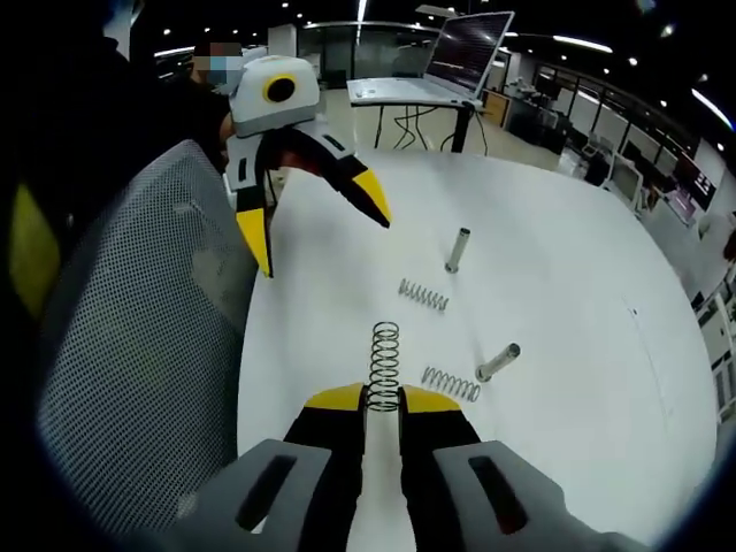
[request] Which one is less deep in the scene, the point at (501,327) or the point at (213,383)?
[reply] The point at (213,383).
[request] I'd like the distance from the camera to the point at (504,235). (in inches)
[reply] 12.8 inches.
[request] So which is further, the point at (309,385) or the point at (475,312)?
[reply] The point at (475,312).
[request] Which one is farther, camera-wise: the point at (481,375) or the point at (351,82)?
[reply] The point at (351,82).
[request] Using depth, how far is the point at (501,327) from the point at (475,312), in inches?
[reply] 1.3 inches.
